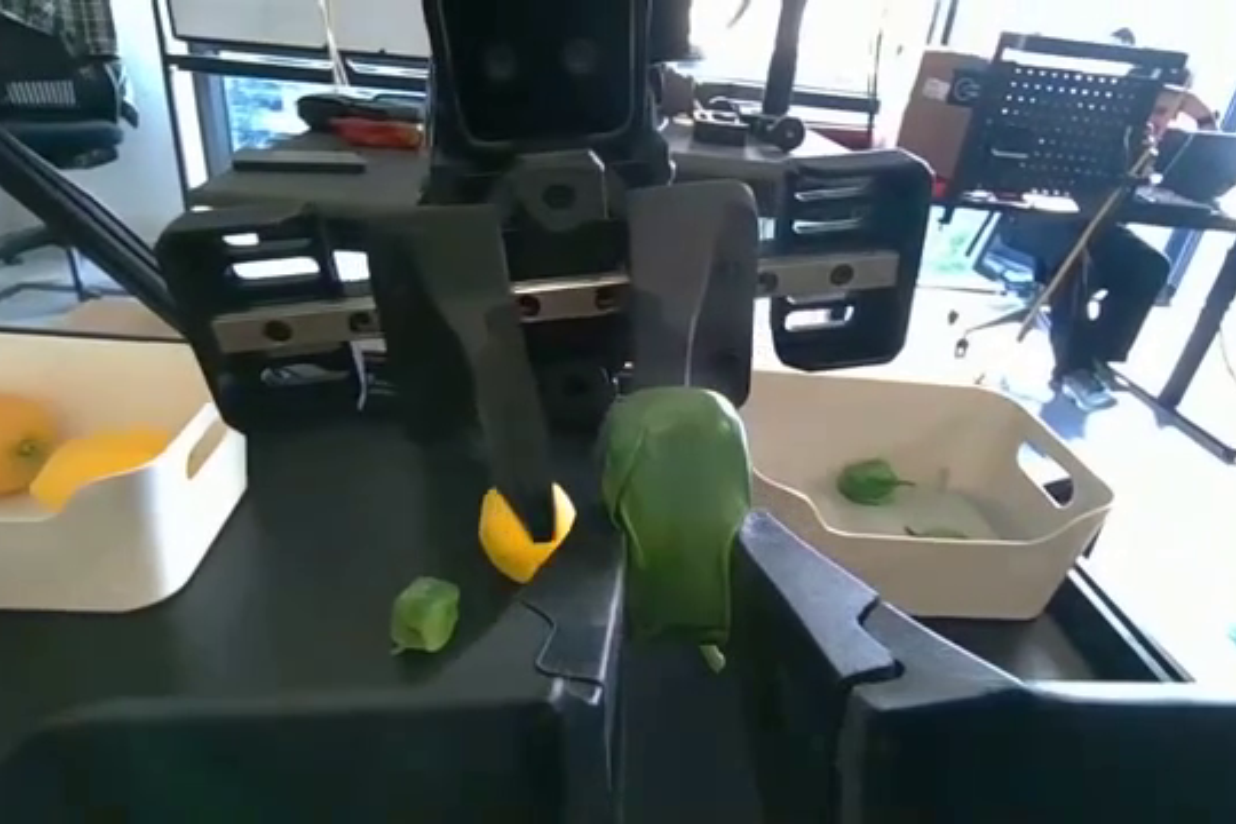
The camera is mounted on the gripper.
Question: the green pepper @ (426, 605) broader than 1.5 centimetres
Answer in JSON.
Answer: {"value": true}

